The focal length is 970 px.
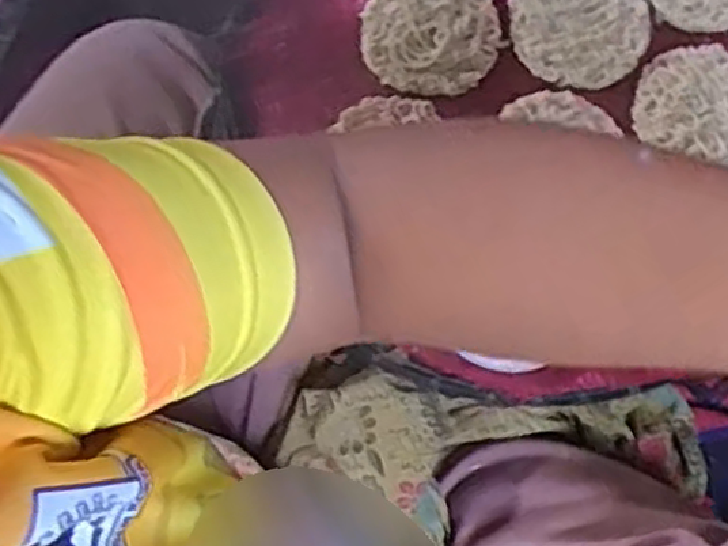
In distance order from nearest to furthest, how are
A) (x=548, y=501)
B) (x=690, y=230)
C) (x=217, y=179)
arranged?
(x=690, y=230)
(x=217, y=179)
(x=548, y=501)

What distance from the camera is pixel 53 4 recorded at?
2.324ft

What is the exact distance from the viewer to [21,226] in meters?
0.26

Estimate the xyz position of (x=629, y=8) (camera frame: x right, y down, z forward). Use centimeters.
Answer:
(15.0, -14.8, 55.0)

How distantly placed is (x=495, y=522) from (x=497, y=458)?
0.138 feet

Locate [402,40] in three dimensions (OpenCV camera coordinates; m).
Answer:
(0.022, -0.129, 0.545)

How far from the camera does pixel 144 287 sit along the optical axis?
0.934ft

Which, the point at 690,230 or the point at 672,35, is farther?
the point at 672,35

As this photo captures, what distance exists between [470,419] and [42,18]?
16.49 inches

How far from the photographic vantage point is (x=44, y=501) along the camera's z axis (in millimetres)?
240

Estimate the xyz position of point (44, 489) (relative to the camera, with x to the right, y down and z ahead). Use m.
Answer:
(-0.079, 0.053, 0.240)

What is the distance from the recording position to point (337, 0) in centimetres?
56.2

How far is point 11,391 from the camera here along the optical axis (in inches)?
9.82

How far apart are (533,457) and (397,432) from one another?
0.09m

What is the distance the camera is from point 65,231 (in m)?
0.26

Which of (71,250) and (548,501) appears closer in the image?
(71,250)

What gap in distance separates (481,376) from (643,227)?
0.24m

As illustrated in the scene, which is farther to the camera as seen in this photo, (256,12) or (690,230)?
(256,12)

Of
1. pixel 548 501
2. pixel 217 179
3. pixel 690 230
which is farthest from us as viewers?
pixel 548 501

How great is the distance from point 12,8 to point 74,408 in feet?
1.73

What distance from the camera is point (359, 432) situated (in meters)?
0.53

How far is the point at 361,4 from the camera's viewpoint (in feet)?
1.84

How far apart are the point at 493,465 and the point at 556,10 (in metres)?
0.26
